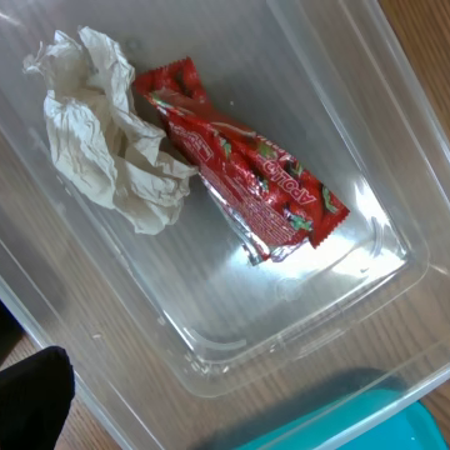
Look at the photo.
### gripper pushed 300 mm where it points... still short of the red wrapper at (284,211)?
Nope

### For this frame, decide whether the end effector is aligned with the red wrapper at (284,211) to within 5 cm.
Yep

